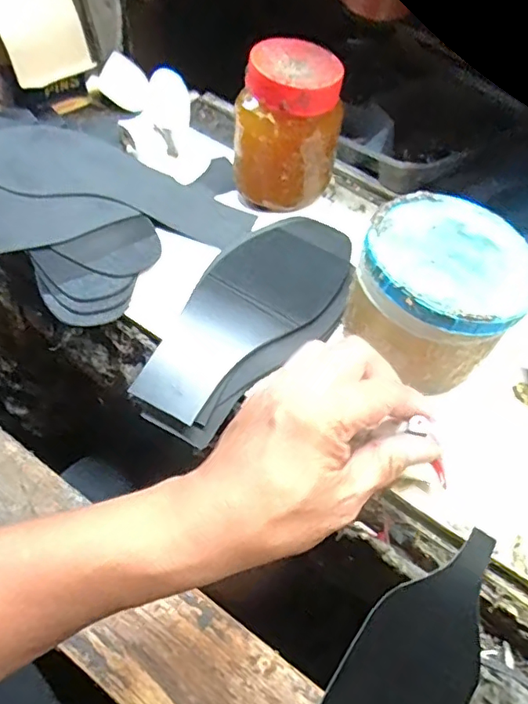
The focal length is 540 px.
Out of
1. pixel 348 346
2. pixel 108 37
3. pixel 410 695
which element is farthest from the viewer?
pixel 108 37

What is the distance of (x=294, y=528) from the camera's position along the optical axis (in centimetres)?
25.9

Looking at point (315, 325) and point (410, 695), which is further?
point (315, 325)

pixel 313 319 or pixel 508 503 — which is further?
pixel 313 319

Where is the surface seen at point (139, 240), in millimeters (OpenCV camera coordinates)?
(-96, -86, 416)

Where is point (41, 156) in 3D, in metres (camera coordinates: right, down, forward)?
(-0.181, -0.159, 0.439)

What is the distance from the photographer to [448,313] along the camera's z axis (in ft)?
0.96

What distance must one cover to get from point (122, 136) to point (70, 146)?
0.05m

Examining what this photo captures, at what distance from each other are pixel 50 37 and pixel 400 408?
1.448ft

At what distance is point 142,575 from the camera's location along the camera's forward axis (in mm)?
258

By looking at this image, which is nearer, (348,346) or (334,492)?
(334,492)

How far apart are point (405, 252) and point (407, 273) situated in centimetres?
1.8

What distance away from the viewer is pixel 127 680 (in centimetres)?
36.8

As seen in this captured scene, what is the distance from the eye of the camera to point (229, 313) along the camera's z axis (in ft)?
1.25

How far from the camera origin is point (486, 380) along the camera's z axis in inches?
14.86

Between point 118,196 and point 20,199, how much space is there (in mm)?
75

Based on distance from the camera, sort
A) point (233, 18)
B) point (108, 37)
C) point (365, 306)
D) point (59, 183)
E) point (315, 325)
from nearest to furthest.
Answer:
1. point (365, 306)
2. point (315, 325)
3. point (59, 183)
4. point (108, 37)
5. point (233, 18)

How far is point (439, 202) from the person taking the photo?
13.82 inches

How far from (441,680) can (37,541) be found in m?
0.20

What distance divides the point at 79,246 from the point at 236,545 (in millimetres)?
260

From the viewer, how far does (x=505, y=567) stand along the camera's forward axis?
12.11 inches

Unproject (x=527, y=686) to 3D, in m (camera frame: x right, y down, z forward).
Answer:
(0.149, 0.189, 0.305)

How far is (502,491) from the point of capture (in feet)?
1.09
